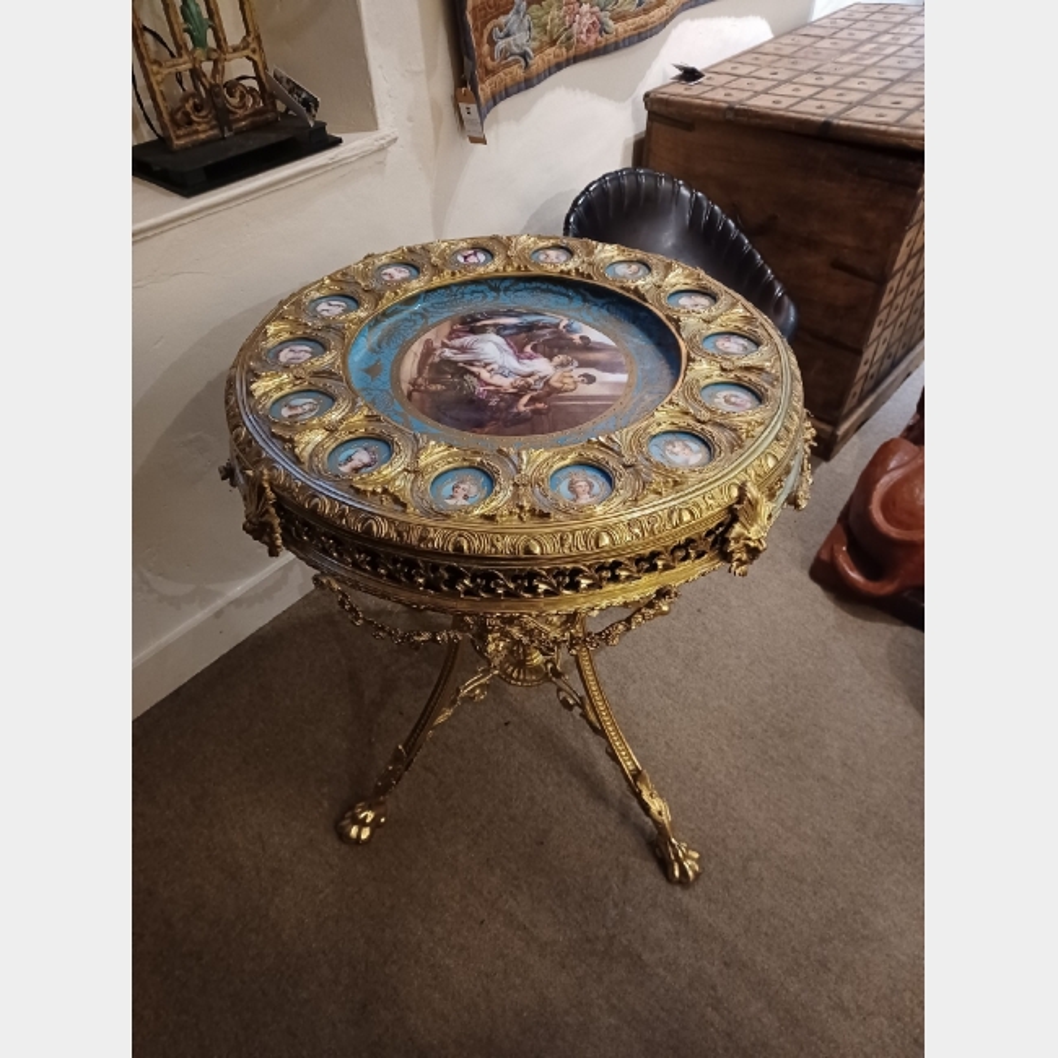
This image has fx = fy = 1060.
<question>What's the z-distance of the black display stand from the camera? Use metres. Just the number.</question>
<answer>1.66</answer>
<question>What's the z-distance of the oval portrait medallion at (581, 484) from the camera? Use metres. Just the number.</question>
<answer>1.23</answer>
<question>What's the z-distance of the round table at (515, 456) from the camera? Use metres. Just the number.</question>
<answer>1.27</answer>
